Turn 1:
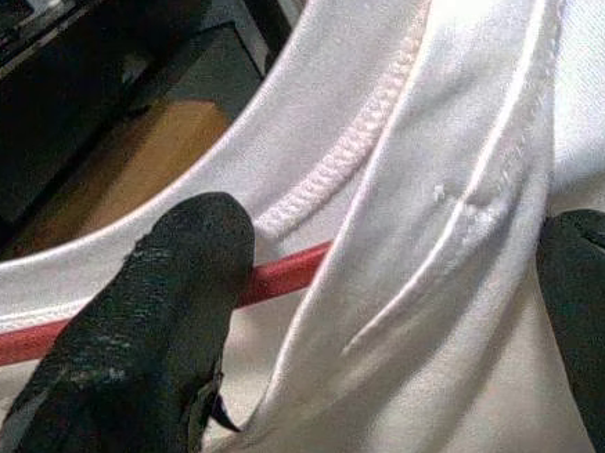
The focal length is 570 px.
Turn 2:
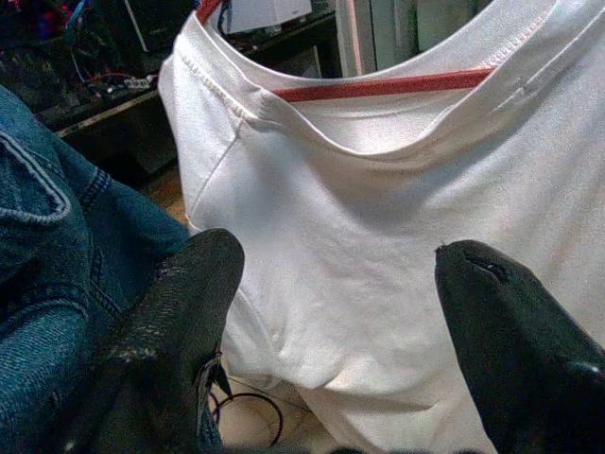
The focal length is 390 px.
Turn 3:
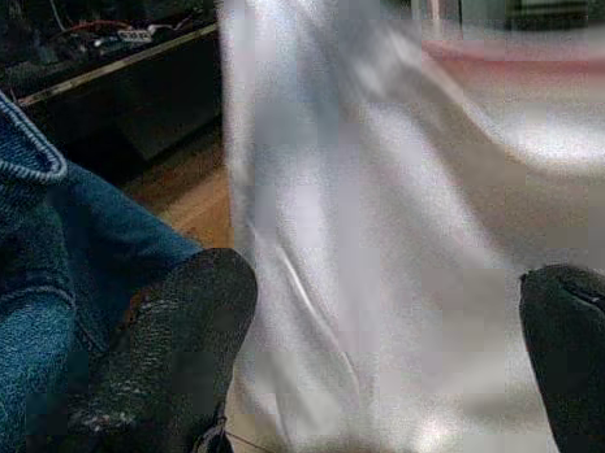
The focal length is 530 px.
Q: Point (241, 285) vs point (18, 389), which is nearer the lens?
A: Closer: point (241, 285)
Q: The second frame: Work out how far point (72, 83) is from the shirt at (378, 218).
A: The distance is about 757 millimeters.
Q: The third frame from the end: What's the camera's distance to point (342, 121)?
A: Maybe 104 millimeters.
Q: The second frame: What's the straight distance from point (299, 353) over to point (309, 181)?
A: About 178 millimeters, straight-line.
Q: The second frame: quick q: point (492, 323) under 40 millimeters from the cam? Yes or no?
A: No.
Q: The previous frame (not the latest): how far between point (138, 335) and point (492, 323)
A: Roughly 64 millimeters.
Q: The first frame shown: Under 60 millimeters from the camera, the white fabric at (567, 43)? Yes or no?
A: No.
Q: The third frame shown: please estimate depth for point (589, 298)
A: Approximately 77 millimeters.
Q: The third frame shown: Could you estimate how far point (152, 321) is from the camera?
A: The camera is 73 millimeters from point (152, 321).
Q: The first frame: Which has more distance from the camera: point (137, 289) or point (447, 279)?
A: It's point (447, 279).
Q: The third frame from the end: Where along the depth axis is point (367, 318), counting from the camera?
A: It's roughly 102 millimeters from the lens.
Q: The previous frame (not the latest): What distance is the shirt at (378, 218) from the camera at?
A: It's about 254 millimeters away.
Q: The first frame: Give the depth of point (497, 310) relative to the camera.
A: Estimated at 101 millimeters.
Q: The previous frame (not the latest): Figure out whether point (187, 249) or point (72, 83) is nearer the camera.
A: Point (187, 249) is closer to the camera.
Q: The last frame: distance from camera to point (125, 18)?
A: 755 millimeters, roughly.
